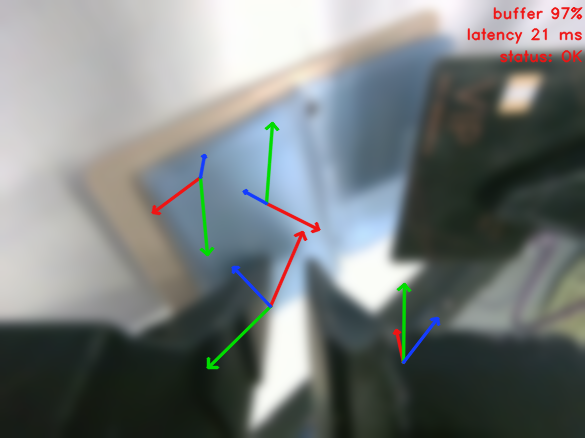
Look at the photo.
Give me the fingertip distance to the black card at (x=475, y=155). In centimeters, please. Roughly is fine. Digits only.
8
